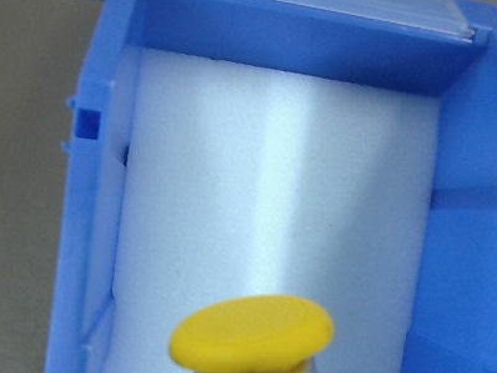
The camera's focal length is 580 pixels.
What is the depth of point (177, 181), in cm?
32.0
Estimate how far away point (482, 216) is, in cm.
28.7
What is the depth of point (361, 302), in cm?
33.9
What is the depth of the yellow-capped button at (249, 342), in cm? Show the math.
Real size ≈ 4.2 cm
Edges: (168, 346), (331, 339)
Apparent size = √((331 − 168)² + (346 − 339)²) = 163 px
Distance = focal length × real size ÷ apparent size = 580 × 4.2 ÷ 163 = 14.9 cm
